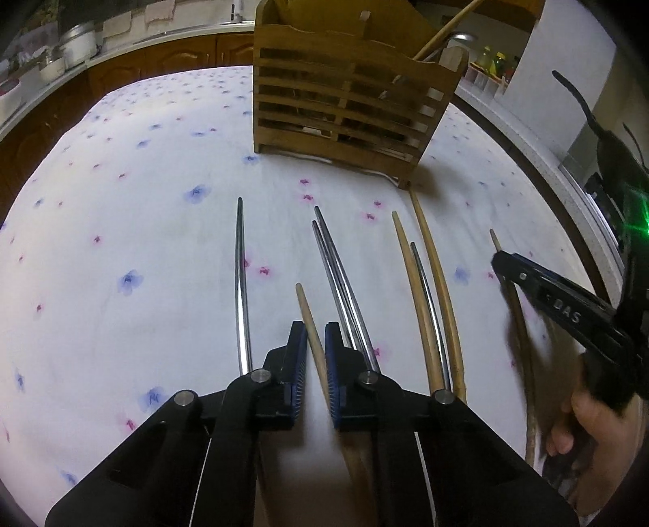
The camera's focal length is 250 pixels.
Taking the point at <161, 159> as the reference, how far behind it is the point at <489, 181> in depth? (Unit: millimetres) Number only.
72

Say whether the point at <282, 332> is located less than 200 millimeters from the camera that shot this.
yes

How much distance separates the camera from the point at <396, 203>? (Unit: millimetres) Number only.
191

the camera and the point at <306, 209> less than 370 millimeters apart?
yes

